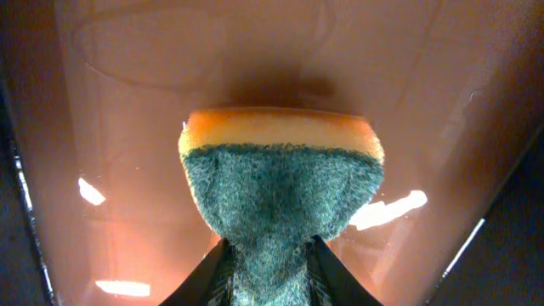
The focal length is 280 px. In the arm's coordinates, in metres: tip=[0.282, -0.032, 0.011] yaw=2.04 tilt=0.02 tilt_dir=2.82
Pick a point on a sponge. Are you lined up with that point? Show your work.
Sponge: at (284, 165)
Where the gripper would land: (271, 250)
Offset right in the image ≈ 0.003 m
Offset up in the image ≈ 0.039 m
Image right, in the arm's axes = (cos(yaw), sin(yaw)) = (cos(2.04), sin(2.04)) = (-0.452, 0.892)
Image up, in the arm's axes = (-sin(yaw), cos(yaw)) = (-0.892, -0.452)
Move = offset right · image right + offset up · image up = 0.003 · (-0.452, 0.892) + 0.039 · (-0.892, -0.452) = (-0.036, -0.015) m
Goal = tip + move = (0.282, -0.032) + (-0.036, -0.015) = (0.246, -0.047) m
Length of the move = √((-0.036)² + (-0.015)²) = 0.039 m
Lined up (within 0.02 m)? 0.039 ≥ 0.02, so no
